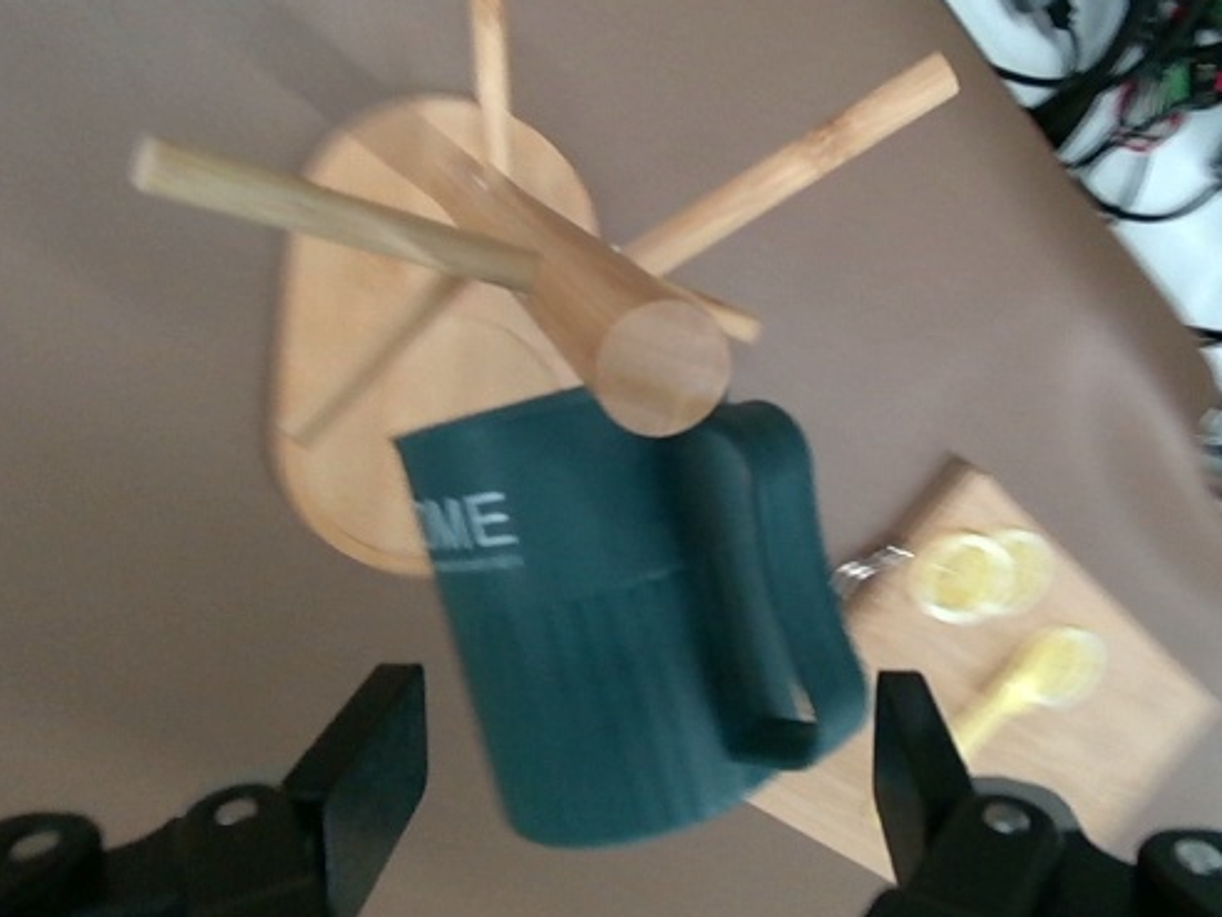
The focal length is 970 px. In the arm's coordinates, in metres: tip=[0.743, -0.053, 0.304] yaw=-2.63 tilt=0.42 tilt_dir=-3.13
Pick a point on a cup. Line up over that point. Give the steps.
Cup: pixel (592, 639)
Where the gripper would land: (596, 637)
Offset right in the picture ≈ -0.001 m
Offset up in the picture ≈ 0.000 m
Picture right, in the arm's axes = (cos(yaw), sin(yaw)) = (cos(-2.63), sin(-2.63)) = (-0.872, -0.490)
Picture up, in the arm's axes = (-sin(yaw), cos(yaw)) = (0.490, -0.872)
Move = offset right × picture right + offset up × picture up = -0.001 × (-0.872, -0.490) + 0.000 × (0.490, -0.872) = (0.001, 0.000) m
New position = tip + move = (0.743, -0.053) + (0.001, 0.000) = (0.744, -0.053) m
Length of the move = √(0.001² + 0.000²) = 0.001 m
Lined up to begin with (within 0.02 m)? 0.001 < 0.02, so yes
